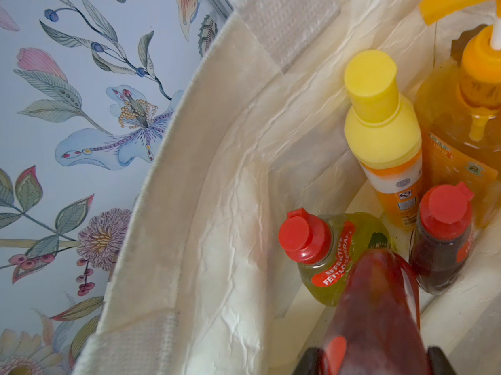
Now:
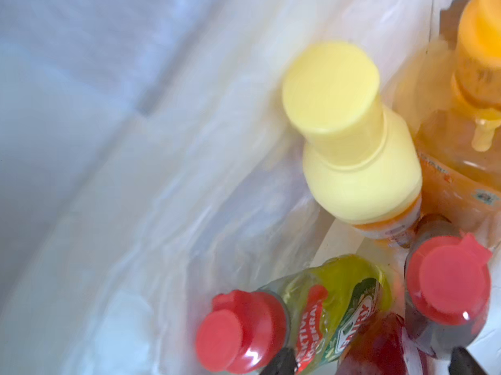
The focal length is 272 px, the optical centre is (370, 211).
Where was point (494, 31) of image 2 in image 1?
[482, 60]
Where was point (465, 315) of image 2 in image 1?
[457, 226]
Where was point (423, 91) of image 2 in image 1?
[437, 92]
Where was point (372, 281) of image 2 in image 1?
[382, 237]
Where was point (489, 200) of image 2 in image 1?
[477, 170]
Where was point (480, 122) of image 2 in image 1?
[474, 117]
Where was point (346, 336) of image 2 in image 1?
hidden
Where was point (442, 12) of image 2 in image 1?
[453, 39]
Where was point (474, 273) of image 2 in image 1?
[462, 202]
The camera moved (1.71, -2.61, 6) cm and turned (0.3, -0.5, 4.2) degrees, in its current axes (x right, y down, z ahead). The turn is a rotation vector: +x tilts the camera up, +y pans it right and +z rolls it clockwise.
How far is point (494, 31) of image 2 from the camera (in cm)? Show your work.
Match in image 1: (482, 60)
Lens distortion: small, but non-square pixels can throw off triangulation
Depth ≈ 8.2 cm
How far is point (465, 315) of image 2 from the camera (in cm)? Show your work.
Match in image 1: (457, 226)
Lens distortion: small, but non-square pixels can throw off triangulation
Depth ≈ 8.7 cm
